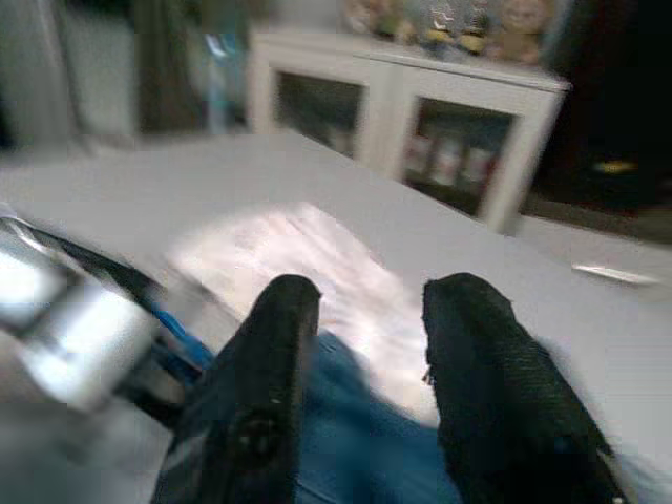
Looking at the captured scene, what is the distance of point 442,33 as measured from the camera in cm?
104.6

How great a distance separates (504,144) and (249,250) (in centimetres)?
77.6

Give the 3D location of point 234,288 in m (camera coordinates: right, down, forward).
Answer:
(-0.096, 0.037, 0.394)

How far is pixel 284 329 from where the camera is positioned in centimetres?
7.5

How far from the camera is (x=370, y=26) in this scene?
1146mm

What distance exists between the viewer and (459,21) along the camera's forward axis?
1026mm

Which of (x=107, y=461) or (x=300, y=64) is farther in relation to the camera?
(x=300, y=64)

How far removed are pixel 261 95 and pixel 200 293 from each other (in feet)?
2.66

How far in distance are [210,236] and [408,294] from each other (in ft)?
0.73

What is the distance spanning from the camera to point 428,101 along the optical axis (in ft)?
3.30

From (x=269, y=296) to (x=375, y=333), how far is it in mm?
288

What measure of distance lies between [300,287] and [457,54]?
1065 mm

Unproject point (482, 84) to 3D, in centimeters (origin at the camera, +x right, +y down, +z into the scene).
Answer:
(32.2, -36.5, 93.7)

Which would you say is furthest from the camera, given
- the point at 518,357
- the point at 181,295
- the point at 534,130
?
the point at 534,130

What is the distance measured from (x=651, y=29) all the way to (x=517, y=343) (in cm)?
109.5

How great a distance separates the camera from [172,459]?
0.07 meters

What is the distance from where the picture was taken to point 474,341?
7.3 cm

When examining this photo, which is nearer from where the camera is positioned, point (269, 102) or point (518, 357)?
point (518, 357)

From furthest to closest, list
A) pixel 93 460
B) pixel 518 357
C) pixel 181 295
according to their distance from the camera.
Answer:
pixel 181 295 → pixel 93 460 → pixel 518 357

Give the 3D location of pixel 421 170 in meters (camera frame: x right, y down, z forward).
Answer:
(0.221, -0.205, 1.111)

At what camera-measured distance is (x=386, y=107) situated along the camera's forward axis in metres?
1.01

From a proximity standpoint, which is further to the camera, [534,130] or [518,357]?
[534,130]

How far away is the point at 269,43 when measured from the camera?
101.0cm
